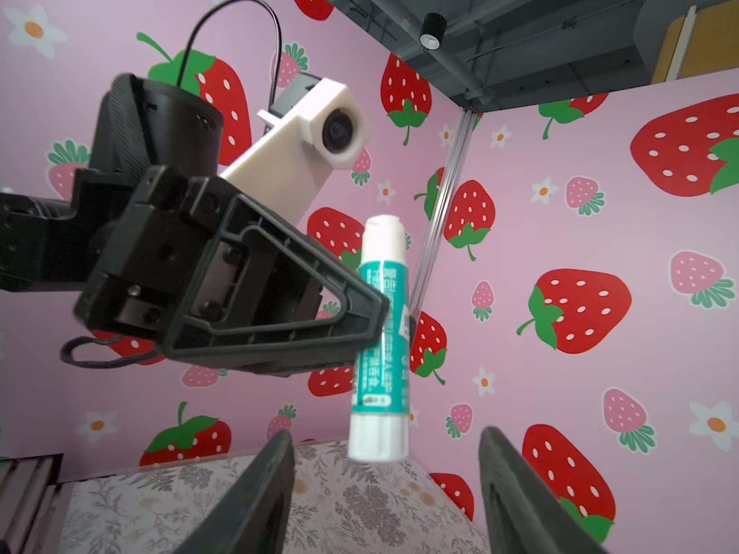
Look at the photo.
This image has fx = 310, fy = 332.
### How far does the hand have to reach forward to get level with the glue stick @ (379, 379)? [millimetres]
12

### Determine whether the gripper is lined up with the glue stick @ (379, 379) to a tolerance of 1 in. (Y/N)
Y.

